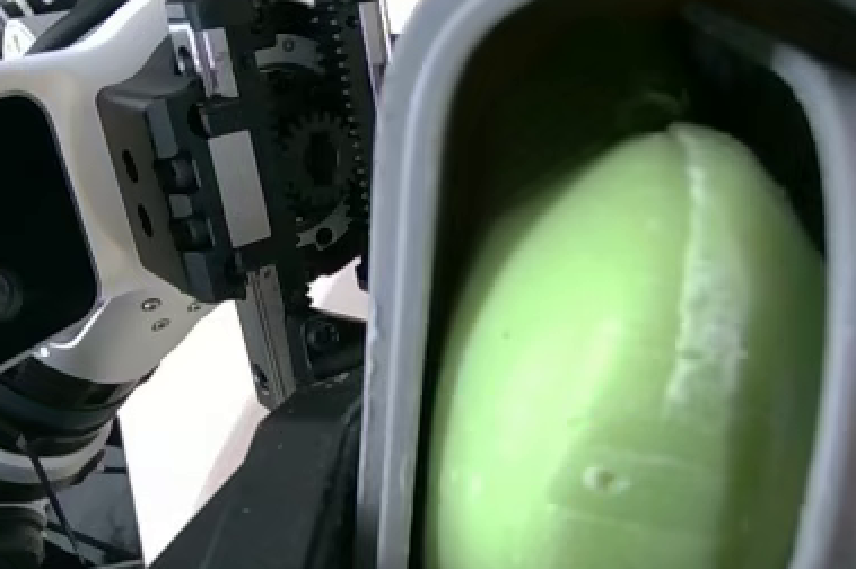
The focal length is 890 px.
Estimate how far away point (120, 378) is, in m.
0.282
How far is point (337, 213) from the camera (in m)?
0.159
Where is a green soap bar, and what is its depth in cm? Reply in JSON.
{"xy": [622, 430], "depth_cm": 5.4}
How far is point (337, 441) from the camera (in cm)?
7.2
